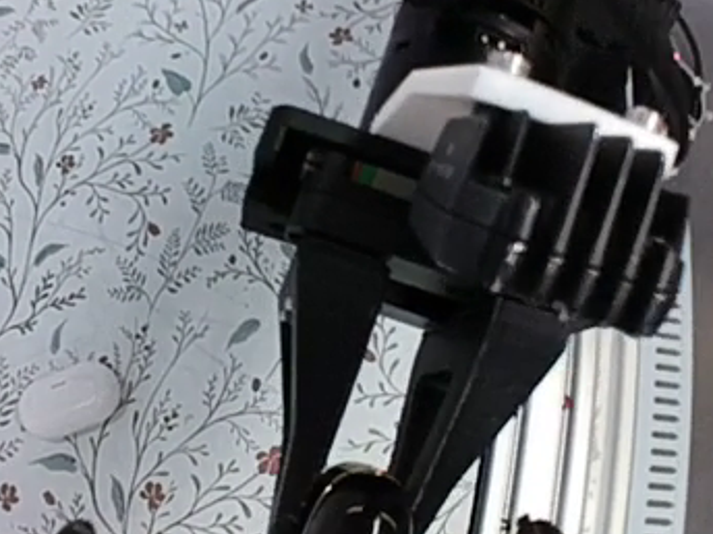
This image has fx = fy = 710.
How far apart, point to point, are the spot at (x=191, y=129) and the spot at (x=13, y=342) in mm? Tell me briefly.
Close to 200 mm.
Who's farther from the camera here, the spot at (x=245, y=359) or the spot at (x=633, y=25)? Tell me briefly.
The spot at (x=245, y=359).
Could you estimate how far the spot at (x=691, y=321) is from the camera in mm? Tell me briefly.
Estimated at 441 mm.
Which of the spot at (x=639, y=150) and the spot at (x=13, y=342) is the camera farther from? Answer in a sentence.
The spot at (x=13, y=342) is the farther one.
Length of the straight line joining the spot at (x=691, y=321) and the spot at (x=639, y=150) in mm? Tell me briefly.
Around 406 mm, point to point.
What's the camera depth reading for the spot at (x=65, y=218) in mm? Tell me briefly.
Approximately 471 mm.
